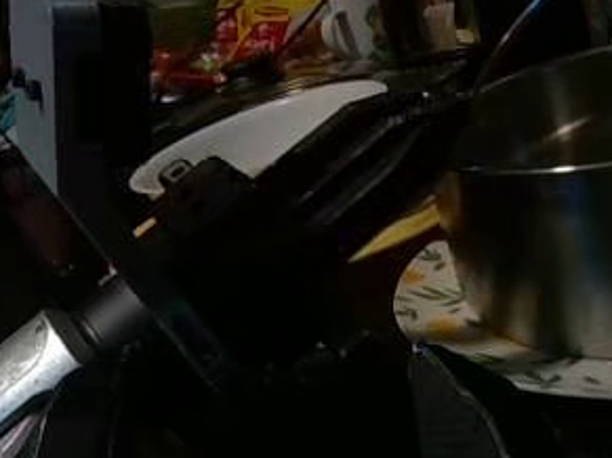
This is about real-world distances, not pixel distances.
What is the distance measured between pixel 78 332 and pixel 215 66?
2.597 feet

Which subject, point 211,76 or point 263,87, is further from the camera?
point 211,76

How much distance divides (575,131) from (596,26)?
24.7 cm

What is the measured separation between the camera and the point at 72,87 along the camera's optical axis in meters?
0.191

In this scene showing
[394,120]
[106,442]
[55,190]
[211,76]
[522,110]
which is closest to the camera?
[106,442]

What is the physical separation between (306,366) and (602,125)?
0.182m

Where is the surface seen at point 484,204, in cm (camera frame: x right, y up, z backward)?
(5.6, 0.8, -28.3)

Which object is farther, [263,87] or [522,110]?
[263,87]

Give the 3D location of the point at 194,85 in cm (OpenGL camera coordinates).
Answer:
(-13.2, 17.0, -100.3)

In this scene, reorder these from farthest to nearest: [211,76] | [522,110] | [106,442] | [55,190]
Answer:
[211,76], [522,110], [55,190], [106,442]

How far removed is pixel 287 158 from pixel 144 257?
68 millimetres

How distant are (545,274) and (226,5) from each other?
0.724 metres

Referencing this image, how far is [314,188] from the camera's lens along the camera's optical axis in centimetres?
25.0

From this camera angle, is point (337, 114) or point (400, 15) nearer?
point (337, 114)

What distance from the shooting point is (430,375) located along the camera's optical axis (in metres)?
0.103

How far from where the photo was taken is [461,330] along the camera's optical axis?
1.032 feet

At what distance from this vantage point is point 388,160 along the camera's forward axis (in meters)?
0.264

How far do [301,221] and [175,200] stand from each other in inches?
1.44

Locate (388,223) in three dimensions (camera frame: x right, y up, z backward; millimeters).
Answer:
(24, 2, -265)

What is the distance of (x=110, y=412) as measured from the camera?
0.087 metres

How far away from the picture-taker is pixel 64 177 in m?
0.193

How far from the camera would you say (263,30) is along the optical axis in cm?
91.0

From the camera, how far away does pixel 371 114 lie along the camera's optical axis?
0.272 meters
